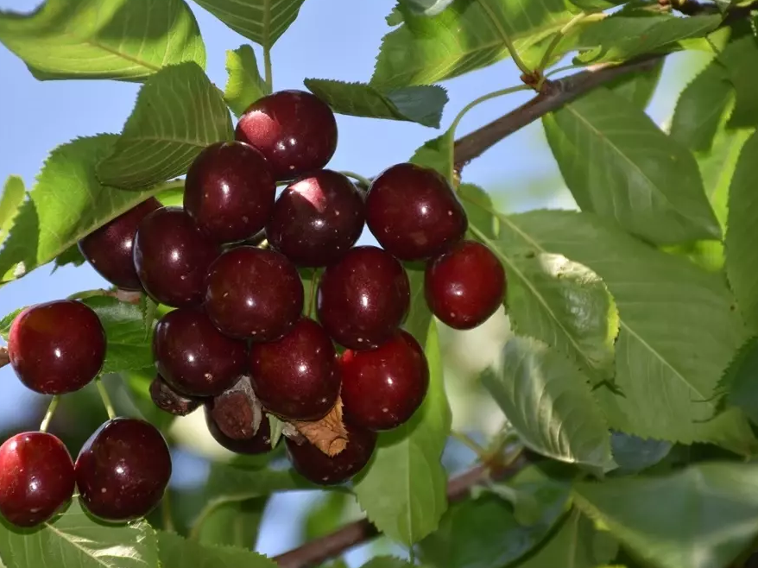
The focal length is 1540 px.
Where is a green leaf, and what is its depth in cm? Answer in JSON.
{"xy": [409, 466], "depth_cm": 39.4}
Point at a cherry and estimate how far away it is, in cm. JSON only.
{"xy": [296, 373], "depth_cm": 32.2}
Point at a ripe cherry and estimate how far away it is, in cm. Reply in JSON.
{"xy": [363, 298], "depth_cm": 32.4}
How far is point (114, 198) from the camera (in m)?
0.333
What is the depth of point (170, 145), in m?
0.323
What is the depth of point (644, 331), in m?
0.389
